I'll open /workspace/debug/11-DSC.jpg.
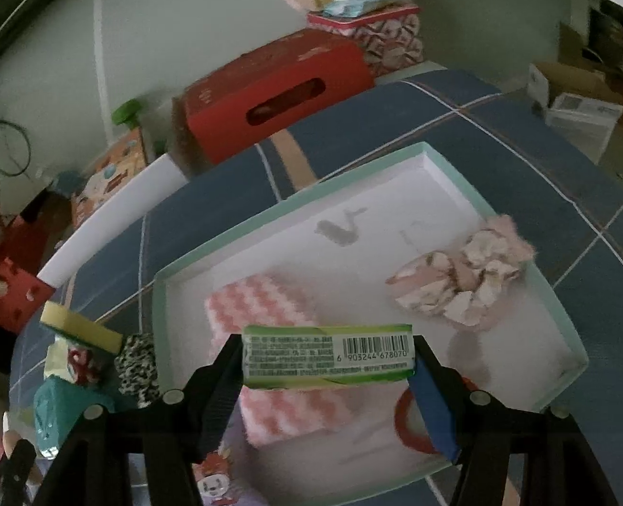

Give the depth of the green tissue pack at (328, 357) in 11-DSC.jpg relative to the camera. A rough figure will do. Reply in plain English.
It's about 4 inches away.
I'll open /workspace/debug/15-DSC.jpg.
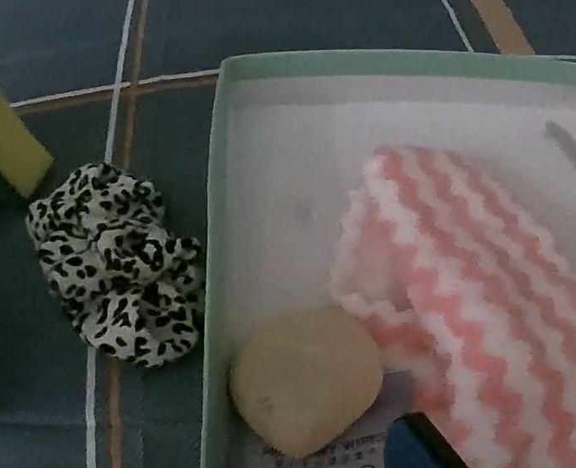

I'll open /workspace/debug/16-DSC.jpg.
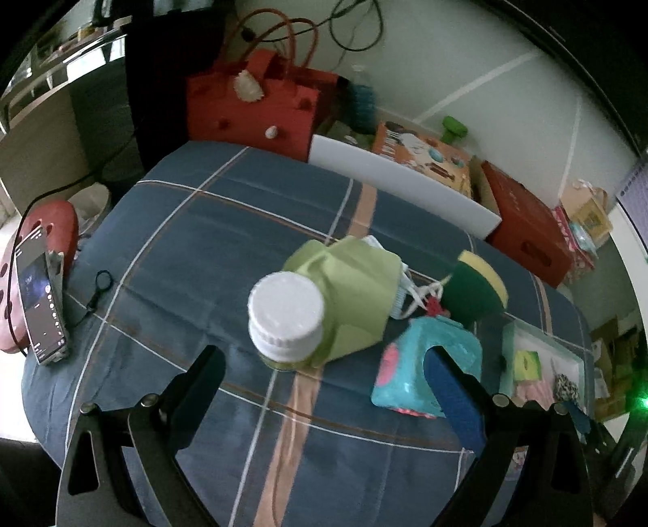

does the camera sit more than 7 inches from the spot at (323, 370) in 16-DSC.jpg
yes
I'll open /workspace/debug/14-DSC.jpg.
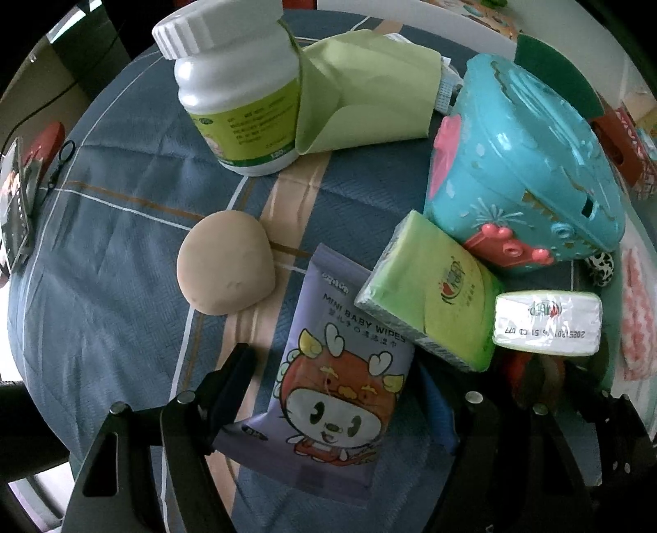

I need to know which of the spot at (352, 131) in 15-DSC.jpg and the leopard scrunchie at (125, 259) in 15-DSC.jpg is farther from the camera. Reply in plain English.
The spot at (352, 131) in 15-DSC.jpg sits farther back.
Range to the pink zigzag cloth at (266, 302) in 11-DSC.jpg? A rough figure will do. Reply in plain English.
I'd say 9 inches.
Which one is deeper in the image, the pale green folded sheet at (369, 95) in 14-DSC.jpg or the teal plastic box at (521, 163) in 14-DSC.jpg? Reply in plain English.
The pale green folded sheet is the more distant one.
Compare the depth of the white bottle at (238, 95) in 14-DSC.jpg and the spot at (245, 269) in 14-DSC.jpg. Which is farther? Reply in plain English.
That would be the spot at (245, 269) in 14-DSC.jpg.
